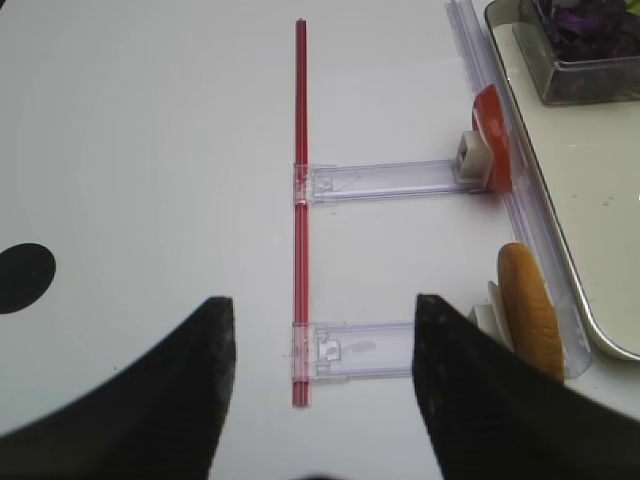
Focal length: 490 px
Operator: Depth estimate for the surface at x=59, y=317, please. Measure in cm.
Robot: 34.2
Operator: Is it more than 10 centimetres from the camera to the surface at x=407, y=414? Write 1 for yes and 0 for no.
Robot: 1
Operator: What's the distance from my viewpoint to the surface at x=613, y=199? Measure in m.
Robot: 0.368
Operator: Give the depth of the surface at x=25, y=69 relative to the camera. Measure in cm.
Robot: 48.7
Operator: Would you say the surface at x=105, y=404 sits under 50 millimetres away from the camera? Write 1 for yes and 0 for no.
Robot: 0
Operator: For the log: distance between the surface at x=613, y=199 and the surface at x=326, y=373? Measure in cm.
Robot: 24.9
